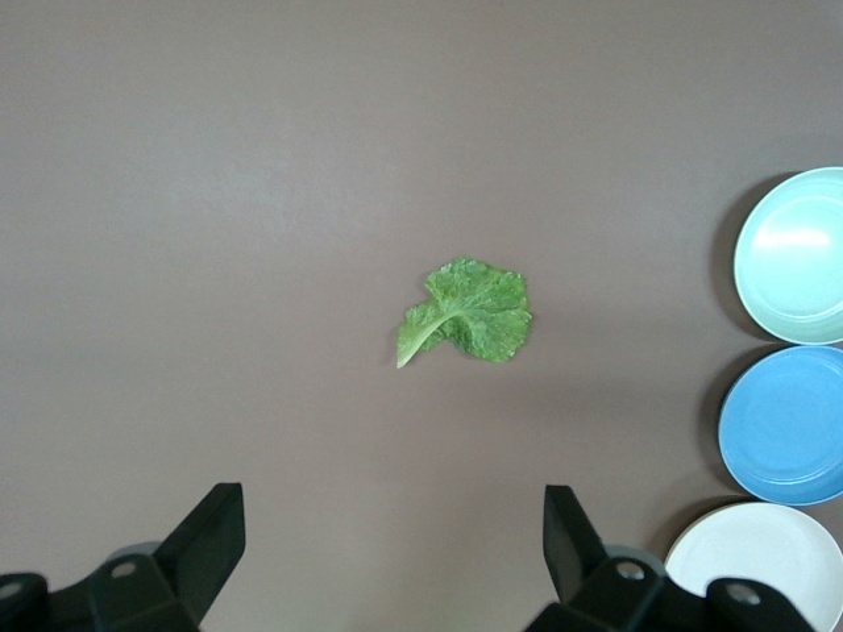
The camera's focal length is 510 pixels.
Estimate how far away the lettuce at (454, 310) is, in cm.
59.4
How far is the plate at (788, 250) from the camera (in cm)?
57.3
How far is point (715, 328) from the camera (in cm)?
60.7
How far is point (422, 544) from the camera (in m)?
0.652
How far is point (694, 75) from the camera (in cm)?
56.6
